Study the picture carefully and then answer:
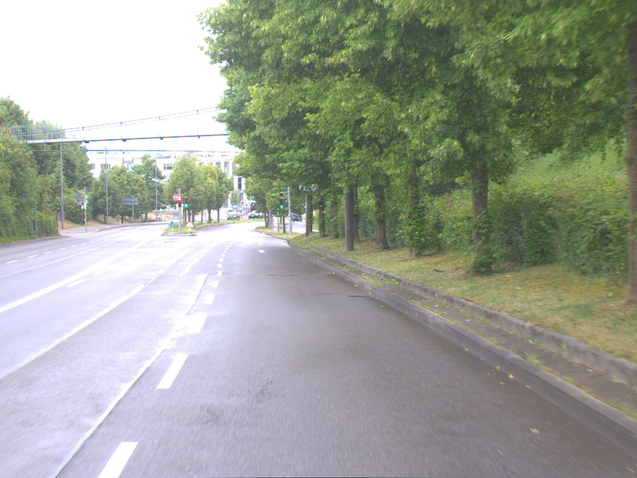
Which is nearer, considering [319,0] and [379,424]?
[379,424]

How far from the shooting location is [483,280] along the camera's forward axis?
23.3 meters

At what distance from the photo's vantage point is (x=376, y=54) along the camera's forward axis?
21.7 m

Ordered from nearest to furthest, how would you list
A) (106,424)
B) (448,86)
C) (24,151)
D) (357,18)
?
(106,424)
(357,18)
(448,86)
(24,151)

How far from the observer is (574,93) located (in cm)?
2245

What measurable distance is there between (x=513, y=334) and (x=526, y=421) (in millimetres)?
5678

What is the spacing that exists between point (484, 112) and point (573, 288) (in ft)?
14.2

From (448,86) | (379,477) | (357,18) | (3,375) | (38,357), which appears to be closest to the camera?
(379,477)

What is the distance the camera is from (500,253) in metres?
24.0

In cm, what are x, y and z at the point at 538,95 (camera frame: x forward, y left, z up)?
(2295, -370, 240)

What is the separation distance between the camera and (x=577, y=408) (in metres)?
10.7

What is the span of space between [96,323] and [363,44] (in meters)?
6.05

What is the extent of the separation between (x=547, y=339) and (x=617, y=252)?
15.8 feet

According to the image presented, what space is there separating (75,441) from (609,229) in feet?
37.0

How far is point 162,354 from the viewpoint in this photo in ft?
49.9

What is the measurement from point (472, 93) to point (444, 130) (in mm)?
784

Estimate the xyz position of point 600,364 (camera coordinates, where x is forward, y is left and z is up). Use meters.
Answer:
(12.02, -2.48, -1.10)

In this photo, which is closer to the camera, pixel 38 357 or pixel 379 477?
pixel 379 477

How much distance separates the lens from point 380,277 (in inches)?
1182

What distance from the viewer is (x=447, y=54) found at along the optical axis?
72.8 feet

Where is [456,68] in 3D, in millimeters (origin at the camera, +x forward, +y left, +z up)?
(22070, -2238, 2744)

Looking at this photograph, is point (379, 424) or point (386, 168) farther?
point (386, 168)

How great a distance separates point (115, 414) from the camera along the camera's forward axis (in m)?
10.6
